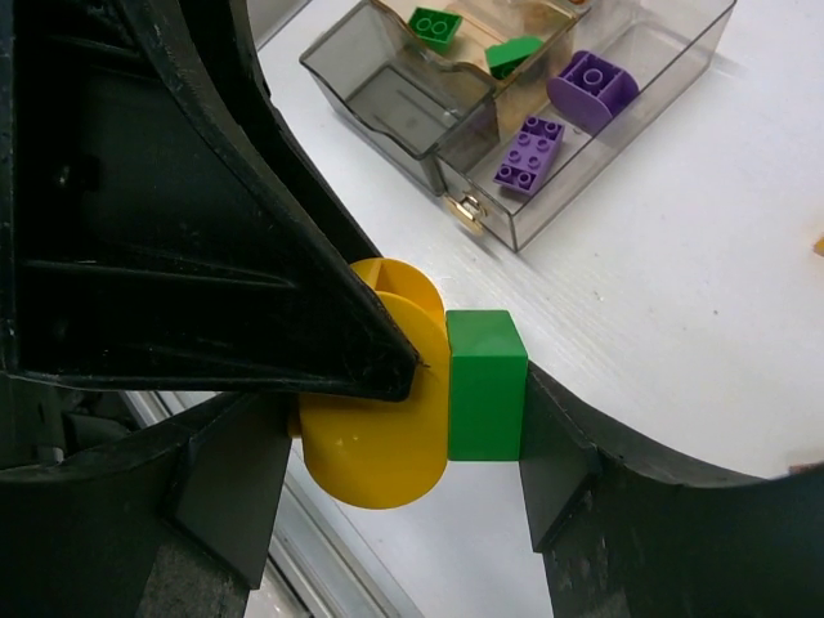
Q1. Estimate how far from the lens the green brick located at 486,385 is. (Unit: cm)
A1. Around 12.6 cm.

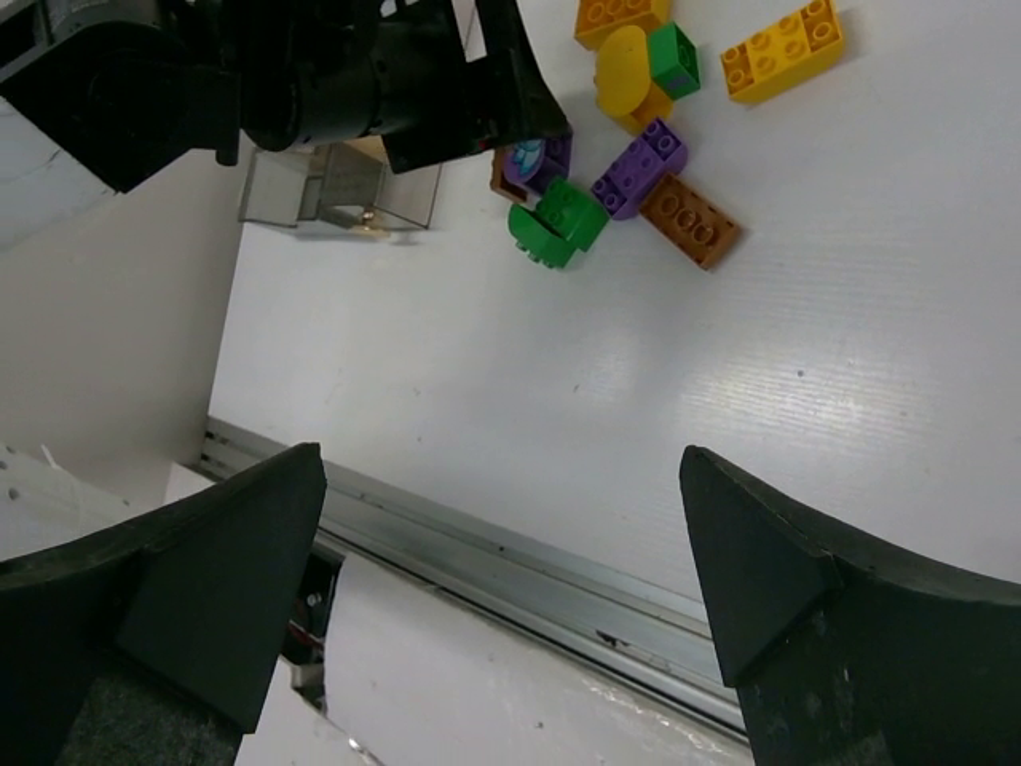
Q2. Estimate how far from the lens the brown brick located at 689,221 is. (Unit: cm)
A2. Around 38.1 cm.

